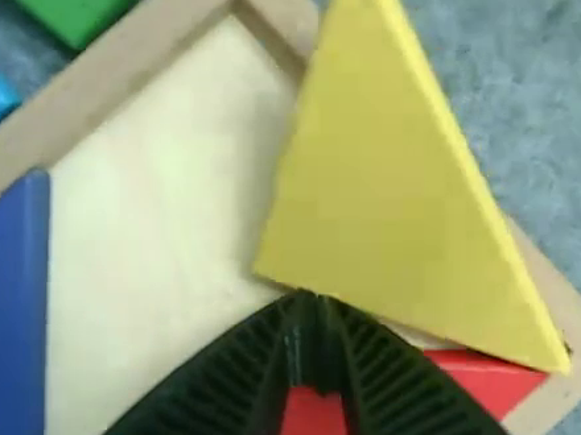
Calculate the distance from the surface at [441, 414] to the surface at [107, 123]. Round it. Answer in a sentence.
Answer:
The distance of the surface at [441, 414] from the surface at [107, 123] is about 8 centimetres.
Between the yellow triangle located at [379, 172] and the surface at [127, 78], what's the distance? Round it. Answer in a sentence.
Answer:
The real-world distance between the yellow triangle located at [379, 172] and the surface at [127, 78] is approximately 5 centimetres.
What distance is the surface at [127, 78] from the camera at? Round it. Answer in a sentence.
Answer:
From the viewpoint of this photo, the surface at [127, 78] is 12 centimetres away.
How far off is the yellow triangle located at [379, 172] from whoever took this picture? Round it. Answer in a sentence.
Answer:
The distance between the lens and the yellow triangle located at [379, 172] is 10 centimetres.
